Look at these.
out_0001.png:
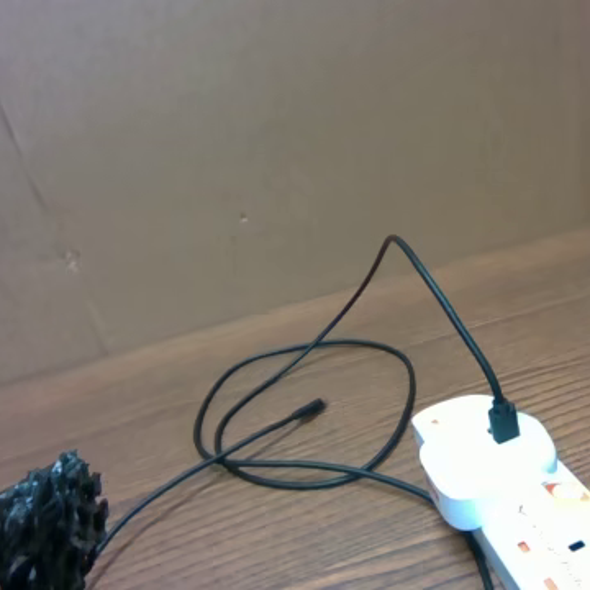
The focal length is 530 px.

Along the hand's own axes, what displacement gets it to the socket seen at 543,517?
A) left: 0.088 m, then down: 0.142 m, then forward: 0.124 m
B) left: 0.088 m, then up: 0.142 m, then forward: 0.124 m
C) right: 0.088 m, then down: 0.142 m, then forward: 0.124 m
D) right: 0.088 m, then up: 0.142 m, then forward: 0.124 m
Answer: C
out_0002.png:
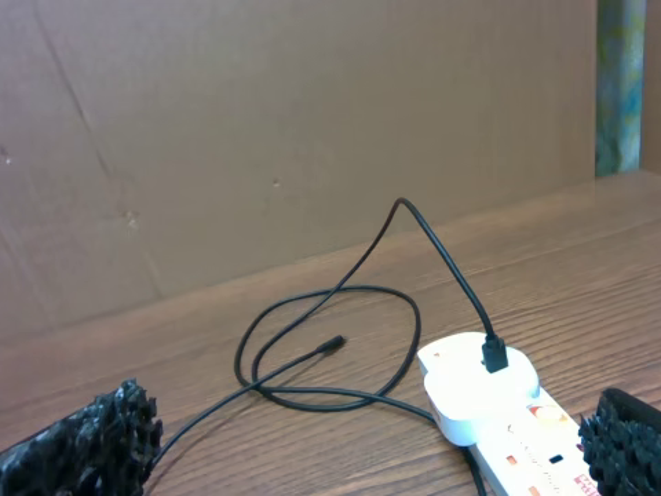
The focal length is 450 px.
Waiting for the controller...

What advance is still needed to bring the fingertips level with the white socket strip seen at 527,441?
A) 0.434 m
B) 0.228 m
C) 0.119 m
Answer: C
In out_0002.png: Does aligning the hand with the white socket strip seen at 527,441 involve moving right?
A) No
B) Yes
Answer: B
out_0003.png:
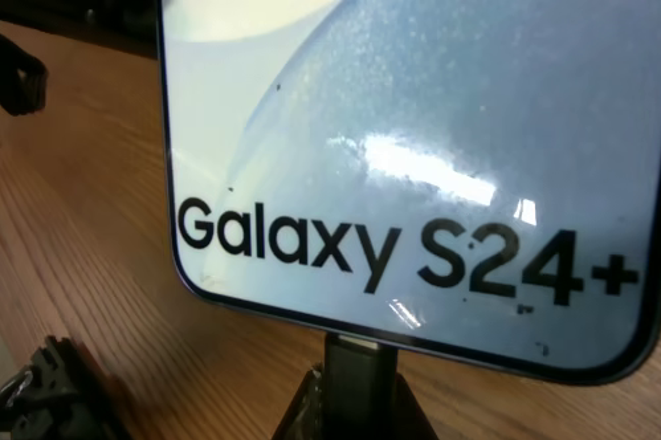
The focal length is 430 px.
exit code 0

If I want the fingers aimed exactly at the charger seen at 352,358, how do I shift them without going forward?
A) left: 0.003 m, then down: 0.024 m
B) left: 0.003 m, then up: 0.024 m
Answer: B
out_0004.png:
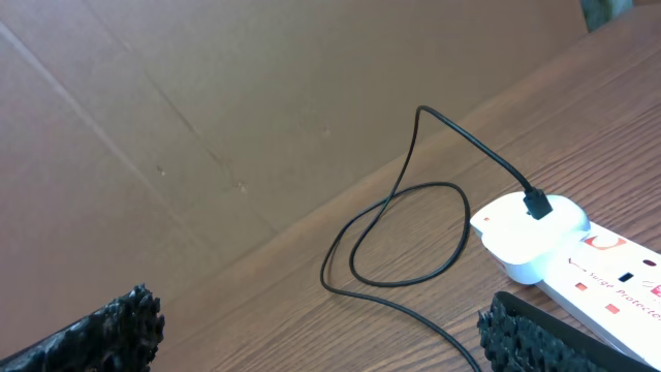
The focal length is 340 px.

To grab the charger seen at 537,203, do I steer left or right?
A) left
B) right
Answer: B
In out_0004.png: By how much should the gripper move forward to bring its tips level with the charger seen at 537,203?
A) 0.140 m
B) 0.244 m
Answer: A
